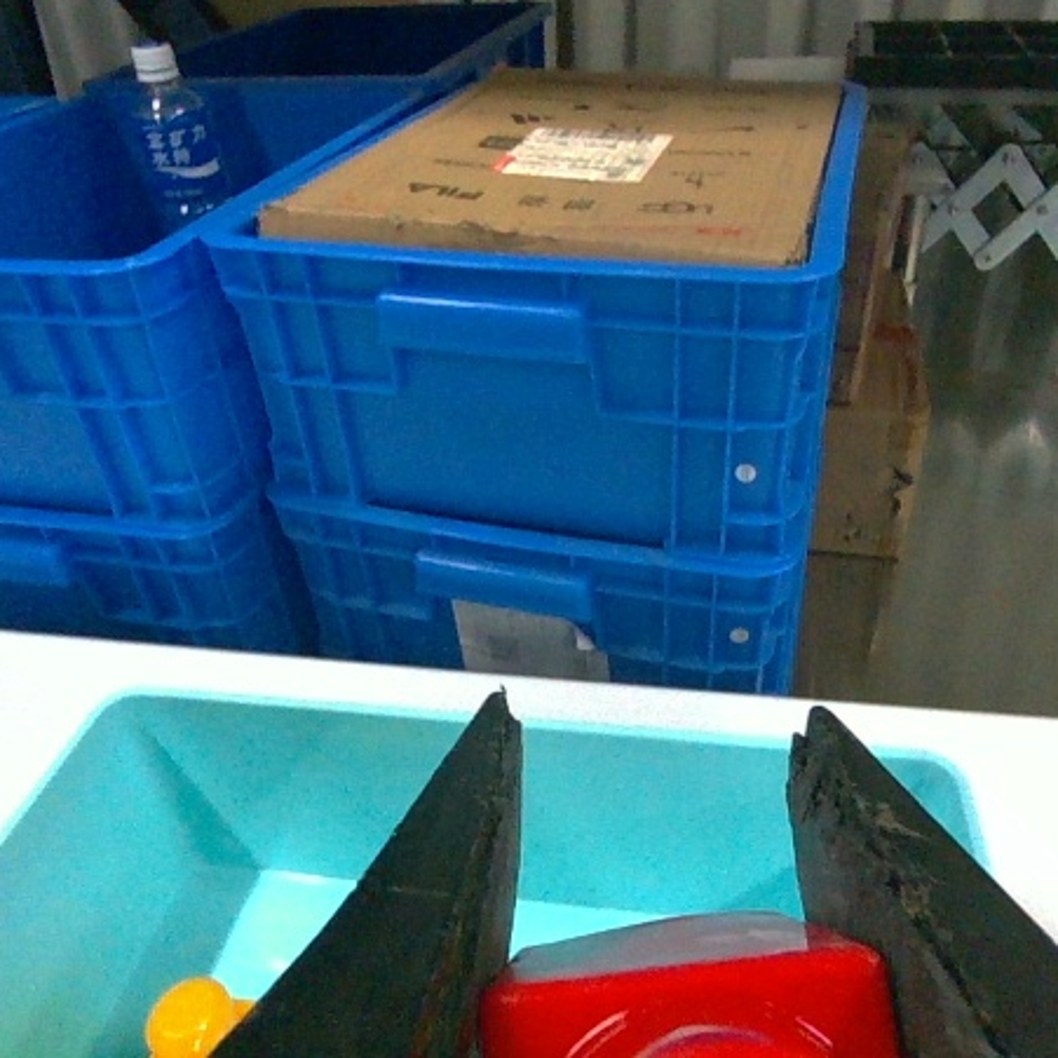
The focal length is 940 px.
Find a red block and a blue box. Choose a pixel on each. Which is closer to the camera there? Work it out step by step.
Red block: pixel (723, 986), depth ≈ 7.3 cm
Blue box: pixel (202, 829), depth ≈ 39.3 cm
Comparison: 7.3 < 39.3
Closer: red block
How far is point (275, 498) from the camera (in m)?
0.549
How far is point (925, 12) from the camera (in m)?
1.660
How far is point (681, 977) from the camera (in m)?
0.073
